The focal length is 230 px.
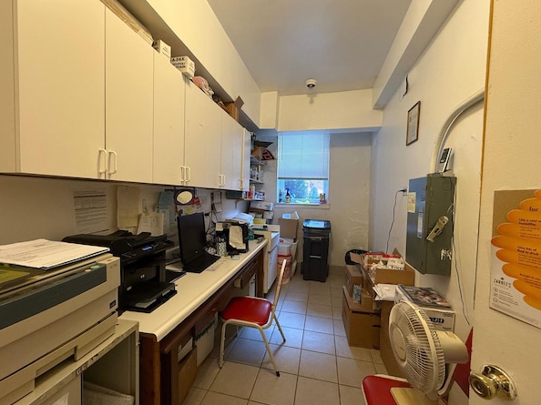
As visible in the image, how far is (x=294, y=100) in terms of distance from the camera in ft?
11.7

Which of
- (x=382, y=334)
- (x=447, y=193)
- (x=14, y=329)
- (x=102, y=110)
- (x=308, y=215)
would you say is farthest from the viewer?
(x=308, y=215)

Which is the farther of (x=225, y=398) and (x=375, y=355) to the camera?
(x=375, y=355)

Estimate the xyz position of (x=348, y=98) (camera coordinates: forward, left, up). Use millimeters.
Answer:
(3351, -1126, 1501)

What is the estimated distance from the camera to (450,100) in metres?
1.53

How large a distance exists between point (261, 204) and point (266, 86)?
1.88m

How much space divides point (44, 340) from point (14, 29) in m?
0.93

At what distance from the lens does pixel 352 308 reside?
2129mm

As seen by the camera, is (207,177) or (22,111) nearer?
(22,111)

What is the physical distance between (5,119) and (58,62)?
0.28 meters

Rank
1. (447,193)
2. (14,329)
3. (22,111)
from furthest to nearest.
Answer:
(447,193) > (22,111) > (14,329)

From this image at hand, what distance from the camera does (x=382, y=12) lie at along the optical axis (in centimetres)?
195

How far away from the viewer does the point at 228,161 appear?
2427mm

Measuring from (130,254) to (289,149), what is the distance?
140 inches

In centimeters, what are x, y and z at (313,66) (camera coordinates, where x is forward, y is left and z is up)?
(276, -51, 161)

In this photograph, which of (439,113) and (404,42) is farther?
(404,42)

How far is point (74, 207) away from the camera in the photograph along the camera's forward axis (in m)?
1.21

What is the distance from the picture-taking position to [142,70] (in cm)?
121

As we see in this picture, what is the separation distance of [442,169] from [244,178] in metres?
2.11

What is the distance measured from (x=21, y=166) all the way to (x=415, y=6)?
2552 millimetres

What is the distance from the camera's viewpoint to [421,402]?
96 cm

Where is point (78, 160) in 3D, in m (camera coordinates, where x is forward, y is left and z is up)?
(0.90, 0.77, 0.17)

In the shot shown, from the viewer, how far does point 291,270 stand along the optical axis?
3785 millimetres
